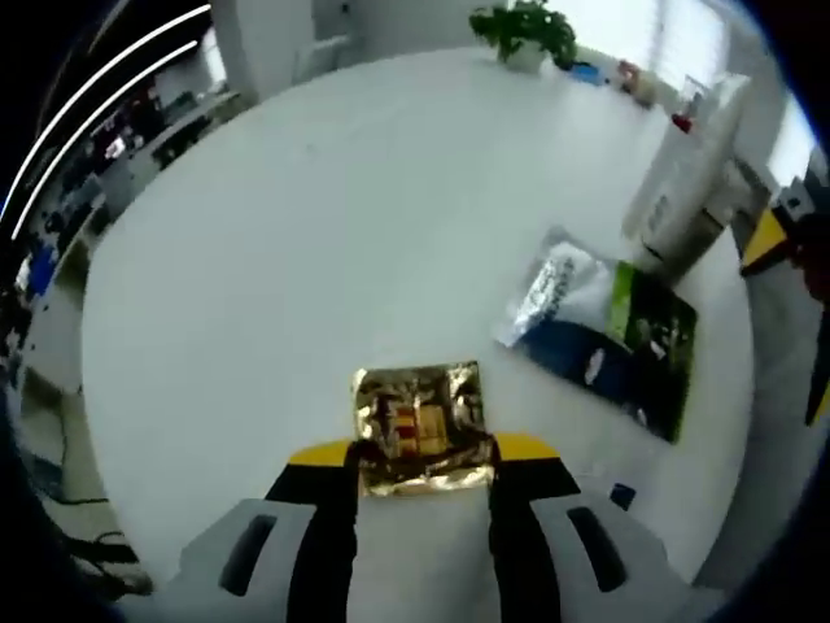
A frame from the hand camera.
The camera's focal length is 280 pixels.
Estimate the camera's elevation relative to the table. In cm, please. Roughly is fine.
It's 15 cm up.
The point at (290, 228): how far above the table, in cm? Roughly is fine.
It's 0 cm up.
